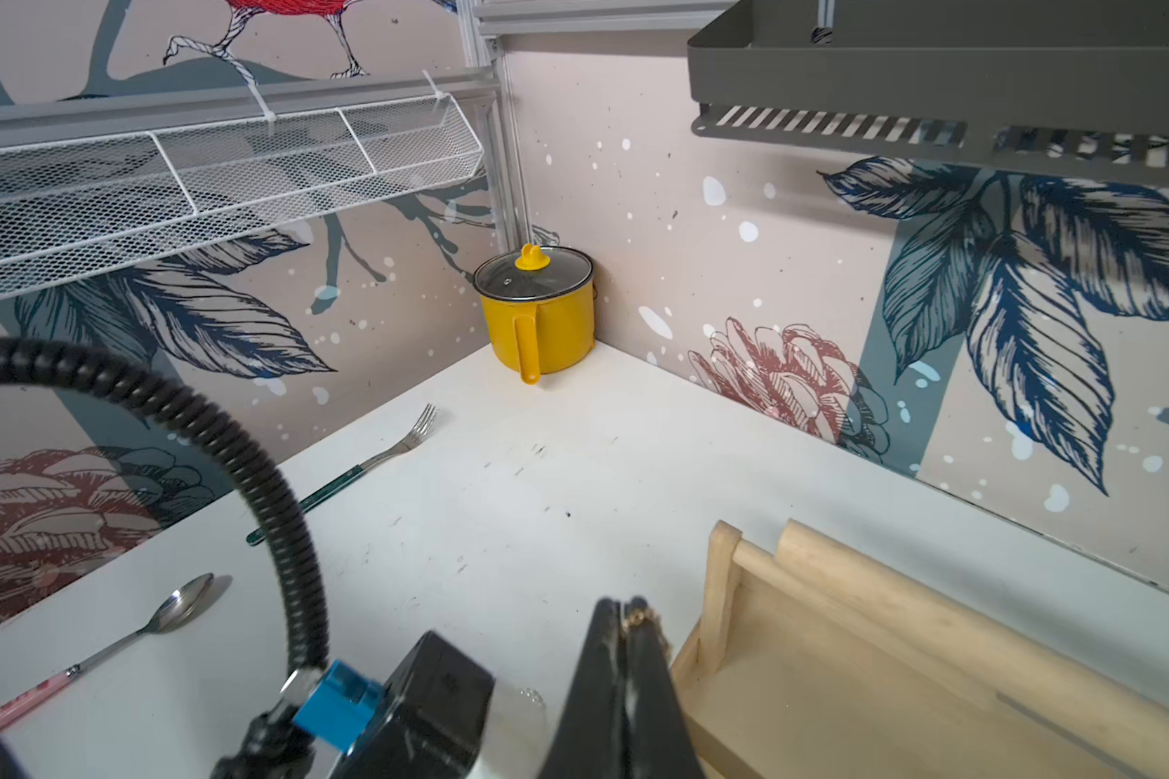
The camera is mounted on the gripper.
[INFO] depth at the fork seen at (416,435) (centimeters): 59
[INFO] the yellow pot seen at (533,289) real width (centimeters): 15
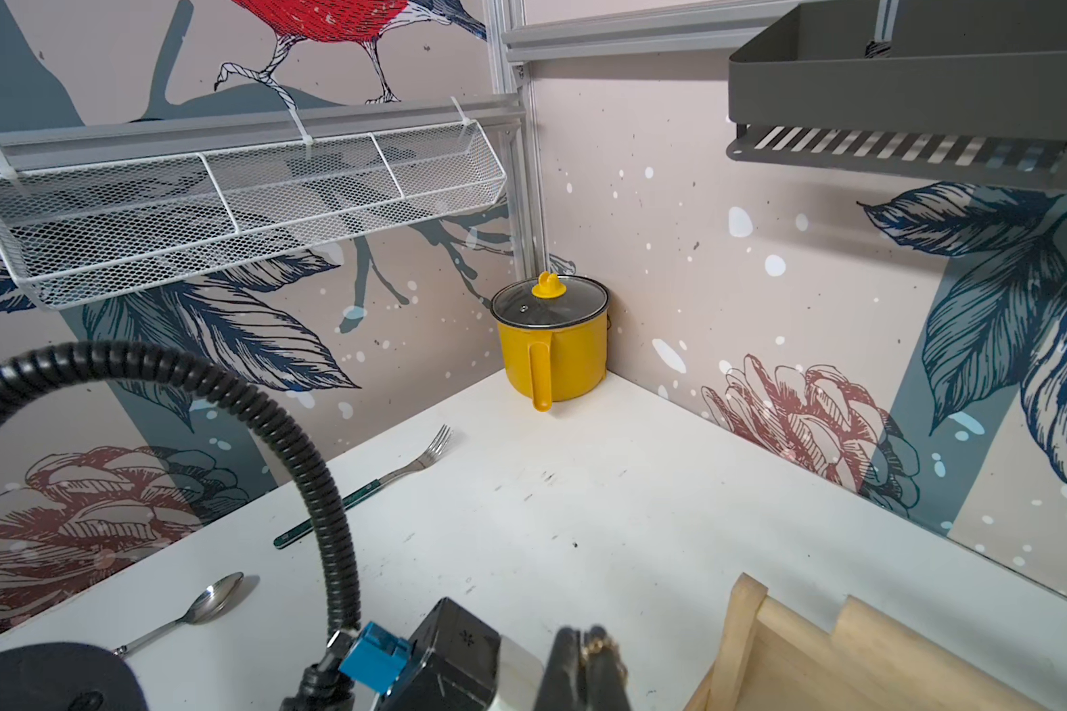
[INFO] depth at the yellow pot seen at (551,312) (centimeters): 61
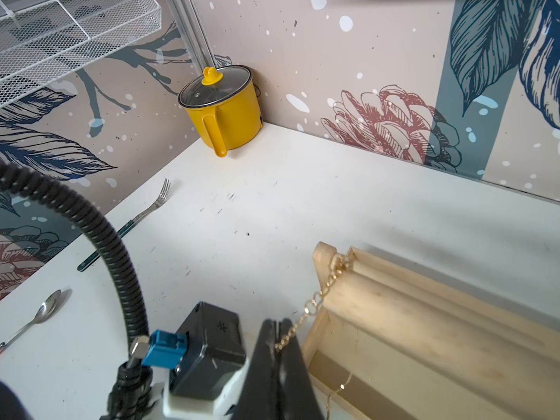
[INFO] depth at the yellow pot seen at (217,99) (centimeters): 53
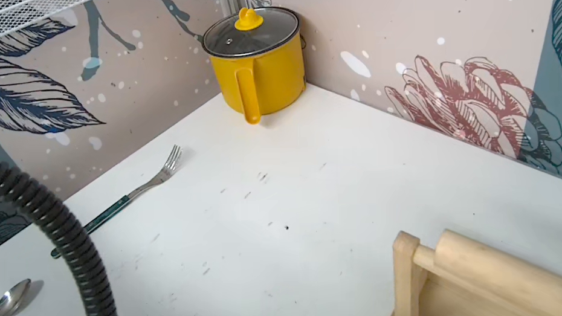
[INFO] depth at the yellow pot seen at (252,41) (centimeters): 66
